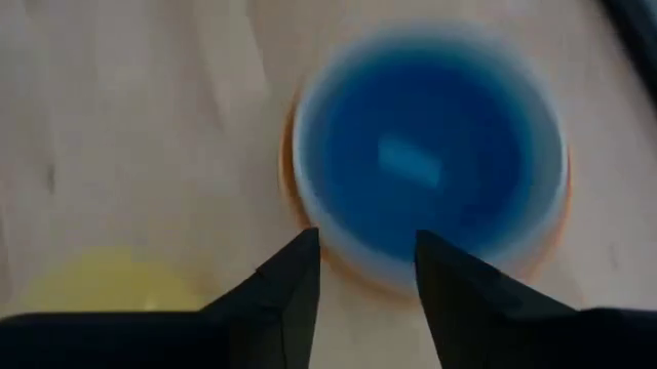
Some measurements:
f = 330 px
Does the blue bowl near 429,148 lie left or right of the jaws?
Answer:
Right
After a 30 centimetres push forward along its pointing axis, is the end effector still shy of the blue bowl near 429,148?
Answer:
No
